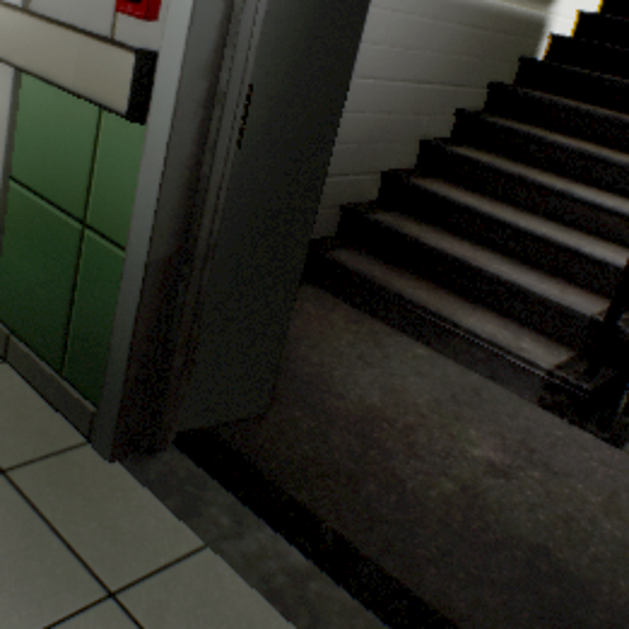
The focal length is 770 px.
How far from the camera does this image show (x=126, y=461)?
223 cm

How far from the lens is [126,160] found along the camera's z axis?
198 centimetres

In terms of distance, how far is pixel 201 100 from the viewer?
72.9 inches

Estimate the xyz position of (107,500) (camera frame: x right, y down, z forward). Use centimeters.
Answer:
(-56, 49, 207)

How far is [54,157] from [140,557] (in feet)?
3.75

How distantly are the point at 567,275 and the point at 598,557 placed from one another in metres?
1.58

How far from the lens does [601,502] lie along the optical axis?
8.94ft

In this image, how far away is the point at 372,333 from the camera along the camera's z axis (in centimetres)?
349

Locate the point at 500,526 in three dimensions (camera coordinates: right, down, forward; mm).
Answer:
(528, 611, 2448)

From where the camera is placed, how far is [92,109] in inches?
80.1

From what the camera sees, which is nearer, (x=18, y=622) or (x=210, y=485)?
(x=18, y=622)

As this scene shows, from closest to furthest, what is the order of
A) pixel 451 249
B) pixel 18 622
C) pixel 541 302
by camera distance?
pixel 18 622
pixel 541 302
pixel 451 249

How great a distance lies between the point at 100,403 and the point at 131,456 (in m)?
0.19

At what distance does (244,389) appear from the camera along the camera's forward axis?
8.26ft

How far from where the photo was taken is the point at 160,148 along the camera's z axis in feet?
6.07

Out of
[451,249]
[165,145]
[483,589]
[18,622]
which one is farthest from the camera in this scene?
[451,249]

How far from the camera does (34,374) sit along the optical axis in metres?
2.41

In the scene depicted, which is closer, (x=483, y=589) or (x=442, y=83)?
(x=483, y=589)

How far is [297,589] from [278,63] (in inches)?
52.7

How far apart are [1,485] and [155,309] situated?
23.9 inches

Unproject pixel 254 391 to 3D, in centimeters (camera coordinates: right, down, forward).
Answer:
(-21, 24, 255)

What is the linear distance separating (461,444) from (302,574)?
98 cm

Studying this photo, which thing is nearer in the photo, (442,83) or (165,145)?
(165,145)
